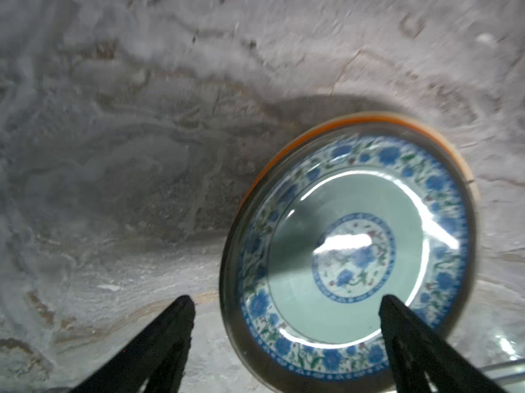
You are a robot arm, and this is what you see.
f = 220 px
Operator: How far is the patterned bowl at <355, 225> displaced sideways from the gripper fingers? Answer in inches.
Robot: Right: 1.7in.
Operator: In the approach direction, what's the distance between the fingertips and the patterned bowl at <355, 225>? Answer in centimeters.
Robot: Around 5.4cm.
